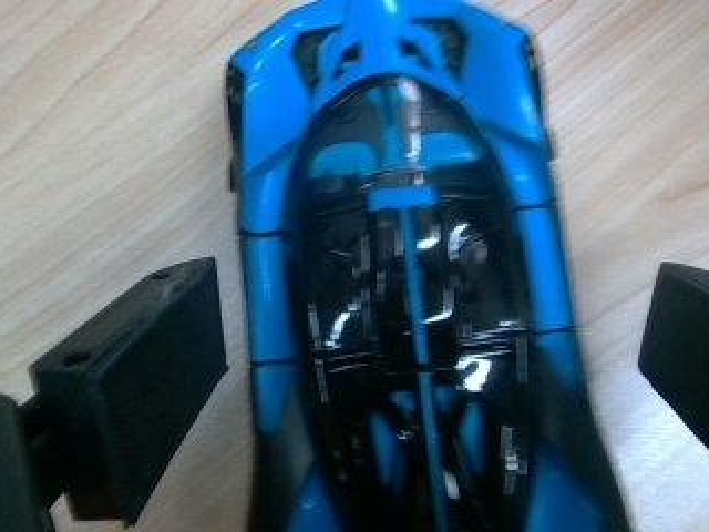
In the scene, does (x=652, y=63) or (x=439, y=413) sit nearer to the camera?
(x=439, y=413)

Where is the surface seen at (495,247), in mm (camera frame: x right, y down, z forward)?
(24, -3, 79)

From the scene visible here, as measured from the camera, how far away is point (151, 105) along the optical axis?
12.8cm

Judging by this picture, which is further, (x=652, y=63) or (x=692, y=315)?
(x=652, y=63)

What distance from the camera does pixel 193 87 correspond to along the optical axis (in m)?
0.128

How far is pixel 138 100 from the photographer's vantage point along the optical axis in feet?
0.423

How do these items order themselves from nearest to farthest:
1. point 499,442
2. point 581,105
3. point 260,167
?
point 499,442 → point 260,167 → point 581,105

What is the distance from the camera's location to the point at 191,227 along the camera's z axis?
0.121 meters

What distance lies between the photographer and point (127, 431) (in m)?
0.066

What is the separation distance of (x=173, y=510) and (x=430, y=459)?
0.223ft

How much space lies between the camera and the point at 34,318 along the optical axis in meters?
0.120

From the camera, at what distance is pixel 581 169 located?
4.54 inches

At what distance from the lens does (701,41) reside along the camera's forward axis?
0.119 metres

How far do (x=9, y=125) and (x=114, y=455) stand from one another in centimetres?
10.8

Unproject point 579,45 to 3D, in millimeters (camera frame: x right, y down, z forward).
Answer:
(59, -58, 122)

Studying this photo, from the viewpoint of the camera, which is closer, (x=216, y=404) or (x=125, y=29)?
(x=216, y=404)

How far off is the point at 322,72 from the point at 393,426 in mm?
71

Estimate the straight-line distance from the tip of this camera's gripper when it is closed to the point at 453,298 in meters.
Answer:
0.037

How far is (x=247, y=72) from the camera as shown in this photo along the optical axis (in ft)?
0.332

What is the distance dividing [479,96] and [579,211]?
0.042 metres

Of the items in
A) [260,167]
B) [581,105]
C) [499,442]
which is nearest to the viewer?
[499,442]

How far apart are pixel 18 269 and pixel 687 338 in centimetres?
14.5

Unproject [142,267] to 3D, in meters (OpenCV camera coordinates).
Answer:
(-0.051, 0.000, 0.120)

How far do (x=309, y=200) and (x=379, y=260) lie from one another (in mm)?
20

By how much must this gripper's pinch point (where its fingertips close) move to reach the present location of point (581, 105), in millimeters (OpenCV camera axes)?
(40, -49, 6)

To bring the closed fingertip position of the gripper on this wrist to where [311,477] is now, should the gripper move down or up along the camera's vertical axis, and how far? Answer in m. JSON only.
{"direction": "down", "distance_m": 0.025}

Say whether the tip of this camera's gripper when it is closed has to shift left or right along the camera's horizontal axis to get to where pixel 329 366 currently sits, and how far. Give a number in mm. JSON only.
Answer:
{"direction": "left", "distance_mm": 22}
